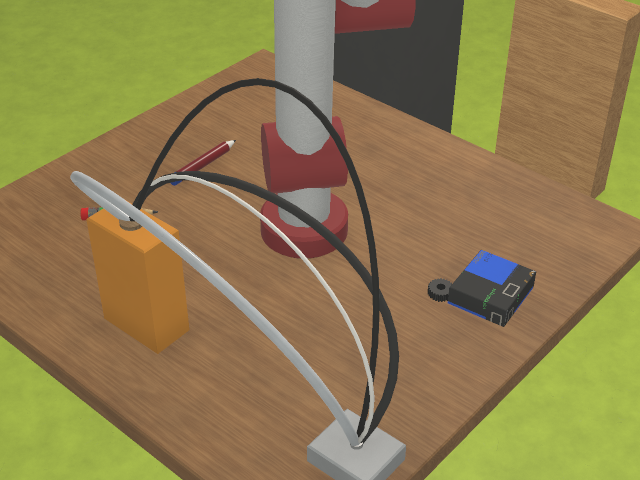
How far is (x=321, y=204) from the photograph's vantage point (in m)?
1.286

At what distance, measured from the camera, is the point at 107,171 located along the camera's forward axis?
1450 mm

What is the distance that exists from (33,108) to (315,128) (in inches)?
92.06

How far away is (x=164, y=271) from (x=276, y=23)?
0.973 ft

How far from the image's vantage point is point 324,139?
1.224 meters

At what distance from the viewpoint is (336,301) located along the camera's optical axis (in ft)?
3.181

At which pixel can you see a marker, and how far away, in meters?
[206, 158], 1.450 meters

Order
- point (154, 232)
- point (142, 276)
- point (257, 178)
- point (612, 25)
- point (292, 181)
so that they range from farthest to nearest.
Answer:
point (612, 25)
point (257, 178)
point (292, 181)
point (142, 276)
point (154, 232)

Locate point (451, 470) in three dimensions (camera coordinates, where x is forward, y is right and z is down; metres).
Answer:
(2.217, 0.284, 0.497)

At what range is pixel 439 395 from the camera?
3.700ft

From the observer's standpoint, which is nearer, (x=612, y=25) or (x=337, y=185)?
(x=337, y=185)

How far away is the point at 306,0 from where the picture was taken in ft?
3.544

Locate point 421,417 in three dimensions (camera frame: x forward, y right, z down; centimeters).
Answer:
(110.4, 10.9, 19.0)

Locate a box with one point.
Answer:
(491, 288)

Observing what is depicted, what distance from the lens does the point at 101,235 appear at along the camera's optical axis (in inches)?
44.00

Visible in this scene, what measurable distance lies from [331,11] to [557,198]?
0.469 metres

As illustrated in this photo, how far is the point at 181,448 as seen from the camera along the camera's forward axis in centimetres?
107.0

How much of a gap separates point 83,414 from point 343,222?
1246 millimetres
